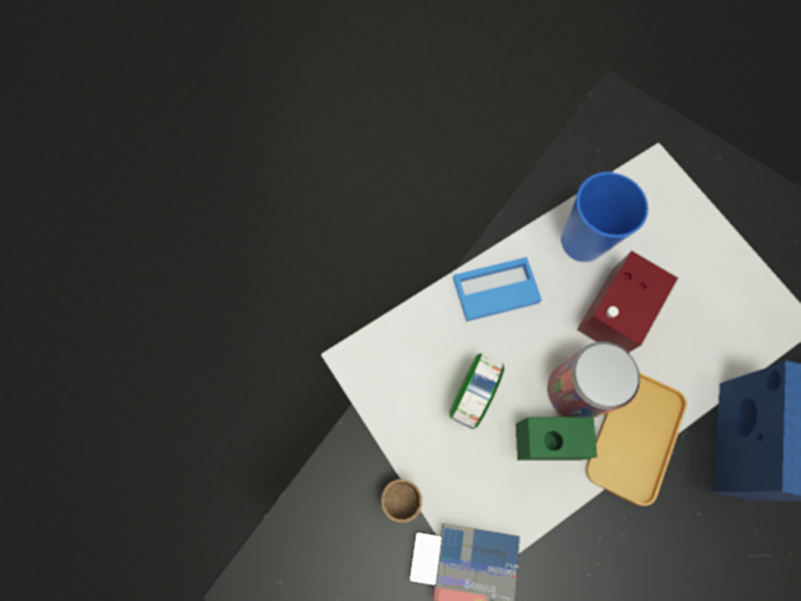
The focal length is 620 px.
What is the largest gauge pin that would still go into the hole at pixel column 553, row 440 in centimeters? 2
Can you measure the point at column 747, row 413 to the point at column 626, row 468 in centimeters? 15
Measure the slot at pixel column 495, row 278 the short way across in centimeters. 2
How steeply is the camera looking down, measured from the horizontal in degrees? 72
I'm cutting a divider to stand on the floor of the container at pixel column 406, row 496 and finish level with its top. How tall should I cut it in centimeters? 5
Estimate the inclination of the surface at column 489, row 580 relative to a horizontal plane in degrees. 9
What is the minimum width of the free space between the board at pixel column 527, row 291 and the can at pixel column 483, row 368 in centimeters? 5
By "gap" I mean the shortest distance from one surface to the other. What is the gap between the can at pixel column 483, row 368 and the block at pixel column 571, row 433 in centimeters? 4
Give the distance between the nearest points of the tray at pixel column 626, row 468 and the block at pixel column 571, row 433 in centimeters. 1
